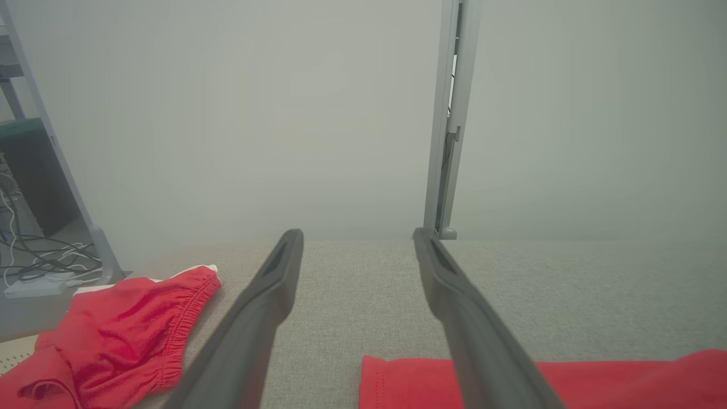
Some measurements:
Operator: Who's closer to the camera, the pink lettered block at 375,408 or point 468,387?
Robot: No pink lettered block in view, so I can't say.
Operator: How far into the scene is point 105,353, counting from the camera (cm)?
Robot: Somewhere near 21.6cm.
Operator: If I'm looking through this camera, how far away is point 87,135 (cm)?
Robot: Its depth is about 68.3cm.
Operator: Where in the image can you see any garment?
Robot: 398,385
